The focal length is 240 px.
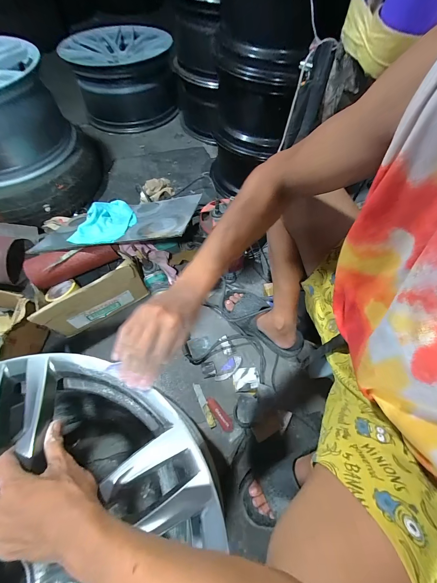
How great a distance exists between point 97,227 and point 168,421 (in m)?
0.66

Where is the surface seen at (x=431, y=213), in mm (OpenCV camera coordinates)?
(186, -68, 213)

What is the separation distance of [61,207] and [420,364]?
3.651ft

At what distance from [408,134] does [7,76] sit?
3.448 ft

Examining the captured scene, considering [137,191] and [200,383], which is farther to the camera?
[137,191]

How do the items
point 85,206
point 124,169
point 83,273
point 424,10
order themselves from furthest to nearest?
point 124,169, point 85,206, point 83,273, point 424,10

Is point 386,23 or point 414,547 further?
point 386,23

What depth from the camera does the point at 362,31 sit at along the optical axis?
0.34 m

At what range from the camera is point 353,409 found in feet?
1.26

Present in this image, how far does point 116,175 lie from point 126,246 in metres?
0.56

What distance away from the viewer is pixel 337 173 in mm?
287

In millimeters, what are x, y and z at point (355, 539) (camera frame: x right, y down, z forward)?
(118, 214, 211)

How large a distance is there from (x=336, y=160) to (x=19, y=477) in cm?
49.5

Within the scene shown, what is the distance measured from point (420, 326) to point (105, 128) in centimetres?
158.9

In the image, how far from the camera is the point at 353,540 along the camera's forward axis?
21.0cm

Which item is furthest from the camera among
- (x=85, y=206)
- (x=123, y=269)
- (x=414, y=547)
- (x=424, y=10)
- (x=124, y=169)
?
(x=124, y=169)

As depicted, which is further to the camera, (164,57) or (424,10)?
(164,57)

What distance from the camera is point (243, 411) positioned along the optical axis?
0.64 meters

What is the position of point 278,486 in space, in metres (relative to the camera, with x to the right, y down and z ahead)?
(0.126, 0.409, 0.513)

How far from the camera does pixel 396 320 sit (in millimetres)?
227

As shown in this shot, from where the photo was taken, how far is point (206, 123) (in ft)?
3.93

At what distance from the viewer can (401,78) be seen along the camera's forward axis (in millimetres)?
210

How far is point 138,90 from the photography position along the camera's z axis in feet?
3.80
